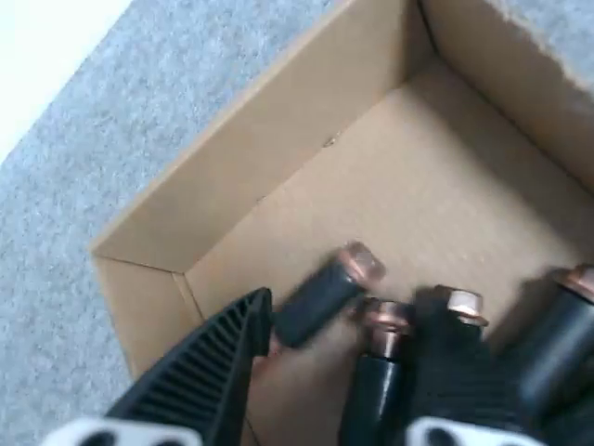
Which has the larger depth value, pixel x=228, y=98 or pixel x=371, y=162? pixel x=228, y=98
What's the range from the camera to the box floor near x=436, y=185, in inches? about 6.2 inches
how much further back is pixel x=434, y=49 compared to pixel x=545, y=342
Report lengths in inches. about 2.0 inches
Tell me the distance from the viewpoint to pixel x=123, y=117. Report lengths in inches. about 10.0 inches
